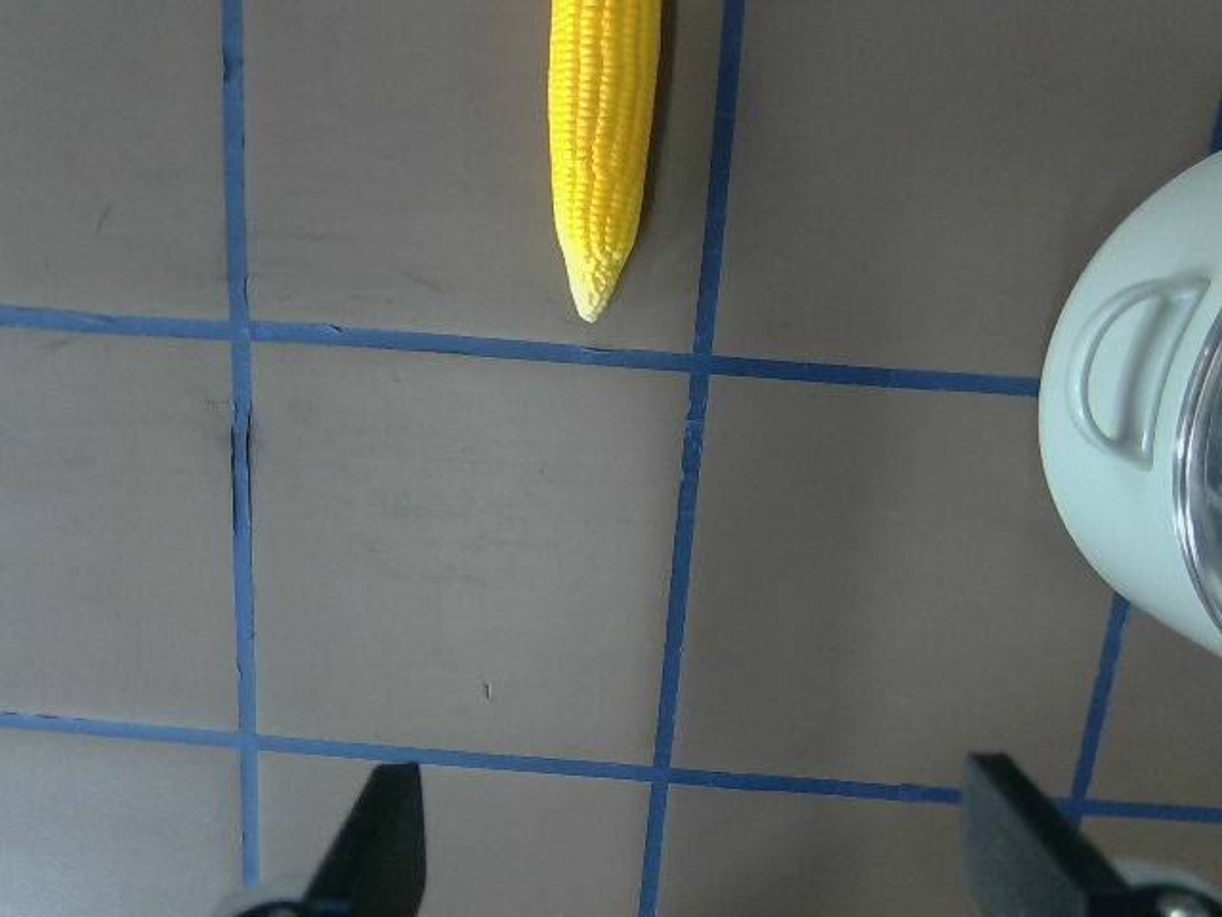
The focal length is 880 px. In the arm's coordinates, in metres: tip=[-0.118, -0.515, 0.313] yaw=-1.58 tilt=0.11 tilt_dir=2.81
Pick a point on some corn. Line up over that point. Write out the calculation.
Corn: at (606, 134)
Where the gripper would land: (660, 446)
Error right in the picture ≈ -0.024 m
Error up in the picture ≈ 0.149 m
Picture right, in the arm's axes = (cos(yaw), sin(yaw)) = (cos(-1.58), sin(-1.58)) = (-0.009, -1.000)
Picture up, in the arm's axes = (-sin(yaw), cos(yaw)) = (1.000, -0.009)
Move = error right × picture right + error up × picture up = -0.024 × (-0.009, -1.000) + 0.149 × (1.000, -0.009) = (0.149, 0.023) m
New position = tip + move = (-0.118, -0.515) + (0.149, 0.023) = (0.031, -0.492) m
Length of the move = √(0.149² + 0.023²) = 0.151 m
Lined up before moving (within 0.02 m)? 0.151 ≥ 0.02, so no
